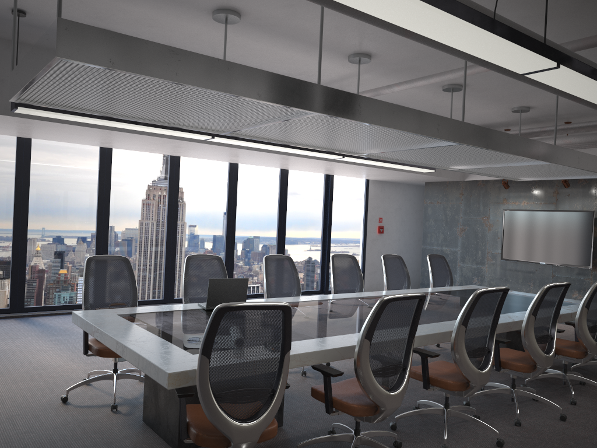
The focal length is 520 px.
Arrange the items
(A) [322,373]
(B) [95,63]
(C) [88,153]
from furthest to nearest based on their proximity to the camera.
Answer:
(C) [88,153] > (A) [322,373] > (B) [95,63]

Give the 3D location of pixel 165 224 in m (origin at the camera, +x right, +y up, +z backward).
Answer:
(-2.24, 0.00, -8.74)

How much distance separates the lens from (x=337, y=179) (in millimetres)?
10984

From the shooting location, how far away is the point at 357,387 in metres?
3.51

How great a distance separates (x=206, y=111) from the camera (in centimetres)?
372

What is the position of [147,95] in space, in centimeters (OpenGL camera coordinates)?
(-96, 82, -331)

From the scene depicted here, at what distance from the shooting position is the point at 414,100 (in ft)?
24.2

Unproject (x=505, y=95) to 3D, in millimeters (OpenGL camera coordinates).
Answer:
(2750, 1703, -6880)

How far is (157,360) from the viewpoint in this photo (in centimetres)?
288

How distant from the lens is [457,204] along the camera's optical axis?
10665 mm

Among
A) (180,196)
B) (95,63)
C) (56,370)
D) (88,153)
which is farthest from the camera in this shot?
(180,196)

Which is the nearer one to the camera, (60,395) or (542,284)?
(60,395)

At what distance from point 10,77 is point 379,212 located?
9.07 metres

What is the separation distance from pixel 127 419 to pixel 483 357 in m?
2.74

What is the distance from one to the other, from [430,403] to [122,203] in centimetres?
594

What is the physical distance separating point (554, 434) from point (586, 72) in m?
2.73

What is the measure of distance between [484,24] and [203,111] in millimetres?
2053

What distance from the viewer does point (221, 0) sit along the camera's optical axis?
428 centimetres

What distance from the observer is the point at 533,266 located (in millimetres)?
9343

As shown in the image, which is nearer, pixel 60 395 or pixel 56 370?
pixel 60 395

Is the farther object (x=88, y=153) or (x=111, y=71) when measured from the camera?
(x=88, y=153)

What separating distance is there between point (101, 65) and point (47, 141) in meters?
5.66

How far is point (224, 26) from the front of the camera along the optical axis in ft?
15.9
